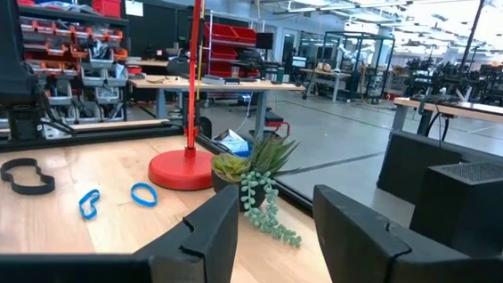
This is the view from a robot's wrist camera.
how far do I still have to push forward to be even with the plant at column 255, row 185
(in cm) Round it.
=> 28 centimetres
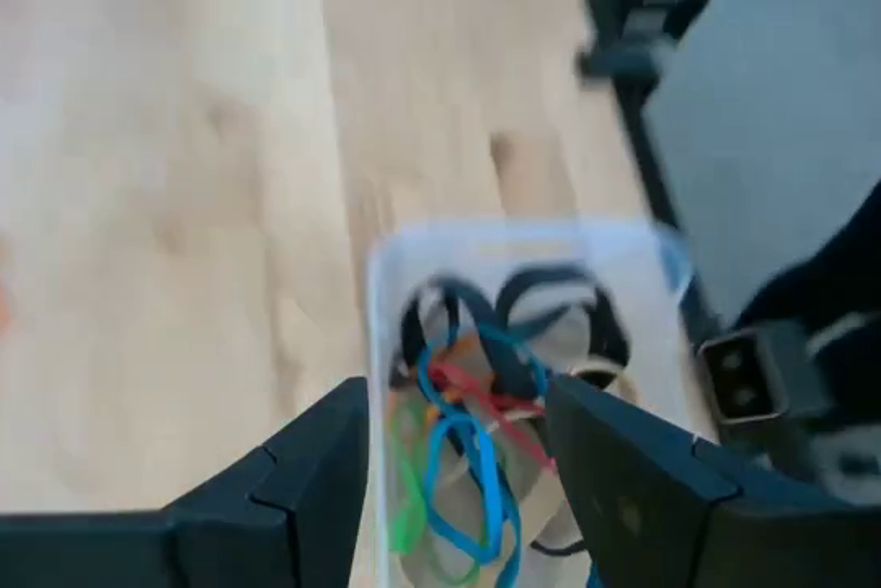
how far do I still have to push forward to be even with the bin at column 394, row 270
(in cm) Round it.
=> 18 centimetres
